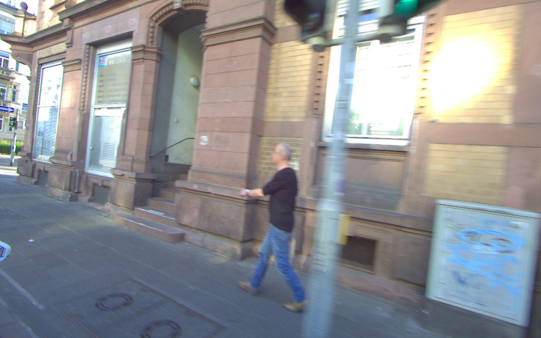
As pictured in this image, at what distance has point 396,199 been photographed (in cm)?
337

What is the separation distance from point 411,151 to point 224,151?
2.71 m

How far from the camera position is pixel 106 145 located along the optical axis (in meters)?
6.90

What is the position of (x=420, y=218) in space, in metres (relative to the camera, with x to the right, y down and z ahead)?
(1.72, 0.47, 3.21)

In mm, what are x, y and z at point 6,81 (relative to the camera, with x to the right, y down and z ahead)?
(-34768, -11934, 36429)

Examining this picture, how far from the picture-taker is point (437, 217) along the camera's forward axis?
10.4ft

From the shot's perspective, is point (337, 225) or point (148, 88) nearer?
point (337, 225)

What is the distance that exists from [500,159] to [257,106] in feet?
10.1

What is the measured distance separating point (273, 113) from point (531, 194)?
3.22 m

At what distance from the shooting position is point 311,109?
13.3 ft

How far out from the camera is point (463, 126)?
3.09 m

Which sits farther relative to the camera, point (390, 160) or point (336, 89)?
point (390, 160)

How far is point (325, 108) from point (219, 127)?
1.74 m

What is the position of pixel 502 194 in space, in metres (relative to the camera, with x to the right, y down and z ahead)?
(2.39, 0.18, 2.88)

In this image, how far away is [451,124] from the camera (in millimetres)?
3140

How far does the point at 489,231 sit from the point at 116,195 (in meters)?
6.22

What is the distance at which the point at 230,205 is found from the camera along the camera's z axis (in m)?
4.23

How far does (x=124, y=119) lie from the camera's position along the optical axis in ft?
19.7

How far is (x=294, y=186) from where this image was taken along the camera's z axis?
114 inches

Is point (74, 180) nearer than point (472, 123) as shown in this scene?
No

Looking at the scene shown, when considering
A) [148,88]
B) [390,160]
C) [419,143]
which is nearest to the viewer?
[419,143]

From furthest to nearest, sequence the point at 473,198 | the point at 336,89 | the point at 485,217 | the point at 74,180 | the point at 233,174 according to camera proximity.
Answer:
1. the point at 74,180
2. the point at 233,174
3. the point at 473,198
4. the point at 485,217
5. the point at 336,89

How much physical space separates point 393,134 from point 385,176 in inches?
22.8
